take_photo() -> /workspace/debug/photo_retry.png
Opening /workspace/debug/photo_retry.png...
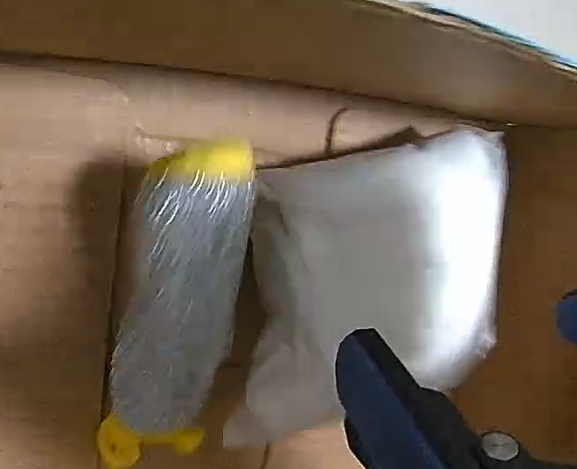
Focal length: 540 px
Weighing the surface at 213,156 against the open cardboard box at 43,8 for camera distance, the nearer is the open cardboard box at 43,8.
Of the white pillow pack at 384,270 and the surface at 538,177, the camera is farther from the surface at 538,177.
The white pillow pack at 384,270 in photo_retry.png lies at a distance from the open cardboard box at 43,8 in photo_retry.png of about 5 inches.
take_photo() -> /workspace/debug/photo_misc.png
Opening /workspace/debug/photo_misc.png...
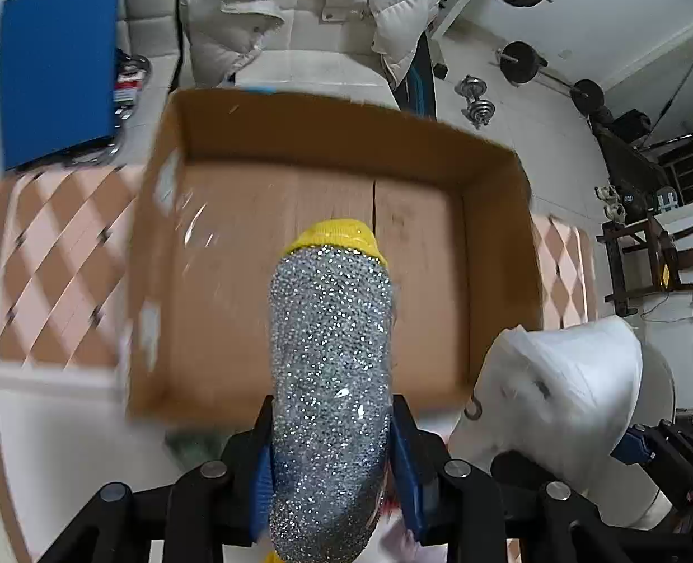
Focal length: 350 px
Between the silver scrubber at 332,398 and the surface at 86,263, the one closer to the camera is the silver scrubber at 332,398.
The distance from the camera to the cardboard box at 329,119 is 11 inches.
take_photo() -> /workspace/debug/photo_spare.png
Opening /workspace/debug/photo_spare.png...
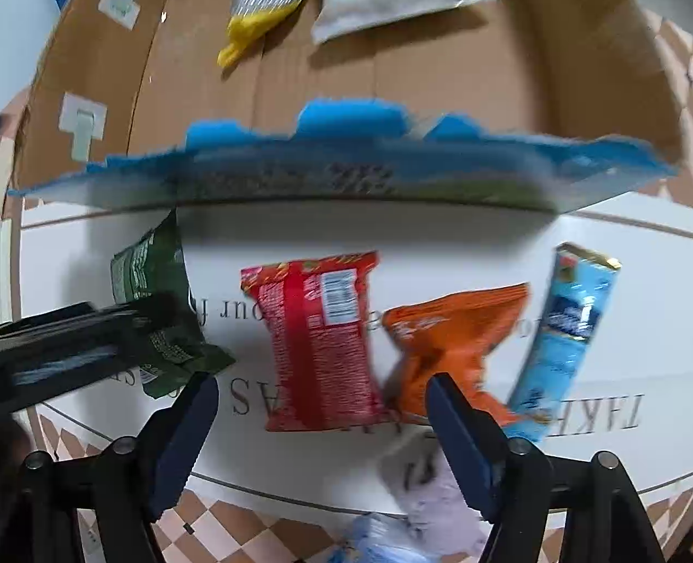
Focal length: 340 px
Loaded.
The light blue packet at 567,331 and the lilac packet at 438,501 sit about 6 inches from each other.
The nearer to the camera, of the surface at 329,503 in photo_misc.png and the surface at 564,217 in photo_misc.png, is the surface at 329,503 in photo_misc.png.
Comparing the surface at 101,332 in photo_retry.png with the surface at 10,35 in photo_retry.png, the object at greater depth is the surface at 101,332 in photo_retry.png.
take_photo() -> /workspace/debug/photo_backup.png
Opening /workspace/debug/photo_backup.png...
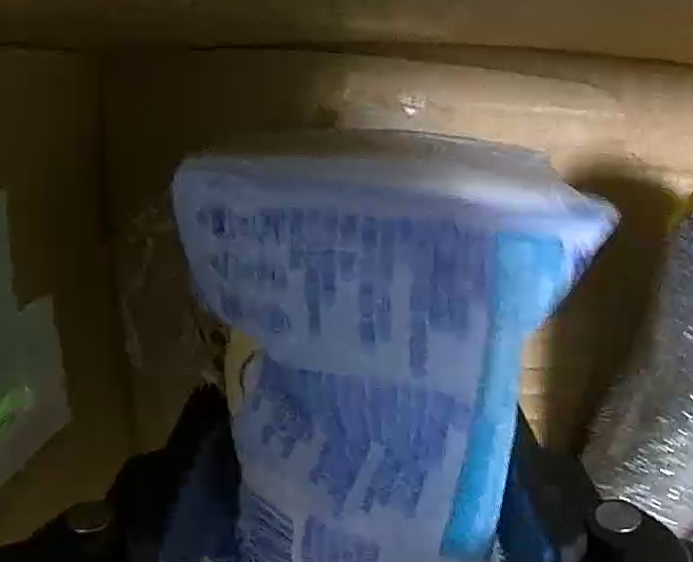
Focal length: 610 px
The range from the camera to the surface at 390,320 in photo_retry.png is 7 inches.
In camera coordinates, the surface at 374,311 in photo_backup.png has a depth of 3 inches.
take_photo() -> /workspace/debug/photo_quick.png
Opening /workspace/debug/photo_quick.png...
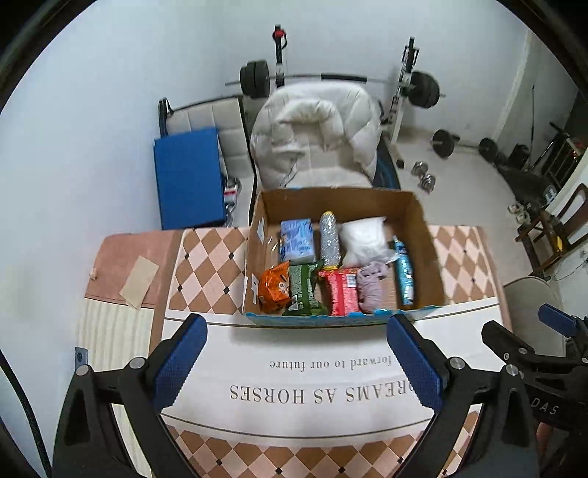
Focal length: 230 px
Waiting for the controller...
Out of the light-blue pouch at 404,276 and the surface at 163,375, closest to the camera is the surface at 163,375.
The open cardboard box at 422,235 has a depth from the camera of 16 inches.
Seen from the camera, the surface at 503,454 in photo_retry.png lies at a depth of 4 inches.
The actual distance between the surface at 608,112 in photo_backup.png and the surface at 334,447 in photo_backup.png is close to 4 inches.
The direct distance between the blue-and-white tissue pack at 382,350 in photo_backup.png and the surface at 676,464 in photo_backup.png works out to 3 inches.
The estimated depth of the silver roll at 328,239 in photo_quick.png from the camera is 18 inches.
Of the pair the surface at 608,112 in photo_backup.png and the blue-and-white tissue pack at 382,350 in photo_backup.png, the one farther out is the surface at 608,112 in photo_backup.png.
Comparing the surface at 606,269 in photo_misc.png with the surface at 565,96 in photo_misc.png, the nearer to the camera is the surface at 606,269 in photo_misc.png.
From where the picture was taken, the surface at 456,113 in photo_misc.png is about 58 inches away.
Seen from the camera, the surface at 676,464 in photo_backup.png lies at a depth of 4 inches.
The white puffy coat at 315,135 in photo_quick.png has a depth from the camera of 37 inches.
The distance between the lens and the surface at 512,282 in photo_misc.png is 13 inches.
